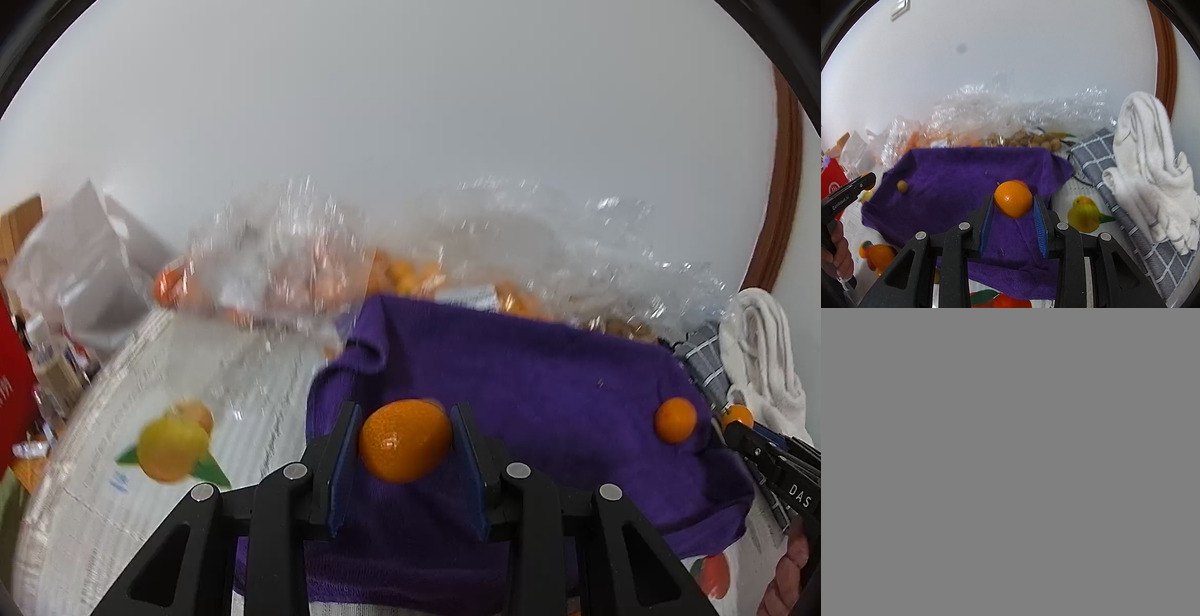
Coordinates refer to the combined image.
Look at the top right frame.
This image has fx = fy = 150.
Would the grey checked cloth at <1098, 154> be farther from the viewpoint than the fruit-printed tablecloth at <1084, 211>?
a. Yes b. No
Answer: a
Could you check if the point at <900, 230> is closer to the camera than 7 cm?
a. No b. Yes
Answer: a
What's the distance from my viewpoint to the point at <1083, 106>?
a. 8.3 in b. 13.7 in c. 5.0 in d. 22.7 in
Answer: a
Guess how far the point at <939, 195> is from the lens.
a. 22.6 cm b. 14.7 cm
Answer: a
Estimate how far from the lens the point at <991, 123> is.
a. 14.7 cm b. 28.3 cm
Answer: b
